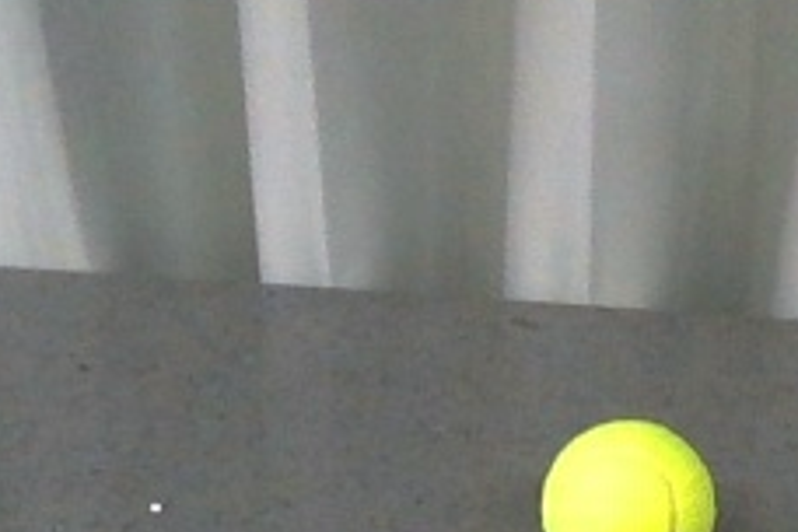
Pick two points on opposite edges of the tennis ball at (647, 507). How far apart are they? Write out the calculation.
Physical span ≈ 6.6 cm
Edge pixels: (544, 507), (715, 507)
Span in the image = 715 − 544 = 171 px
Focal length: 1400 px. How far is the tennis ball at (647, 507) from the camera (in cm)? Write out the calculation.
Distance from the camera = focal length × physical span ÷ span in the image = 1400 × 6.6 ÷ 171 = 54.0 cm
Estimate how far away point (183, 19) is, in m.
0.719
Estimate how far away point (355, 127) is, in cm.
72.7
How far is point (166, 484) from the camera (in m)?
0.600
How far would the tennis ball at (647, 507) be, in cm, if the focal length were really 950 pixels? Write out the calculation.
Distance from the camera = focal length × physical span ÷ span in the image = 950 × 6.6 ÷ 171 = 36.7 cm
